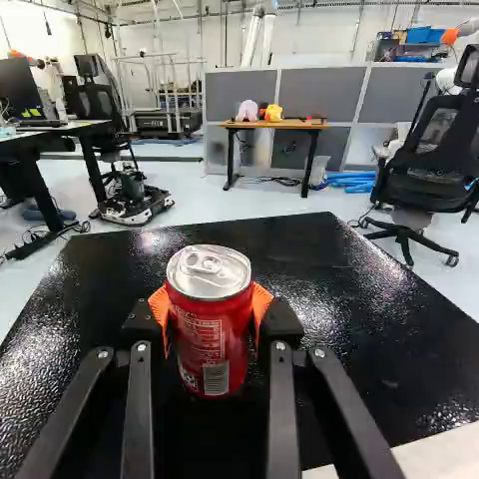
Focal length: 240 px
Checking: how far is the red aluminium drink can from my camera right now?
5.4 inches.
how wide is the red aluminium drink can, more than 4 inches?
No.
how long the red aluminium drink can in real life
4.3 inches.
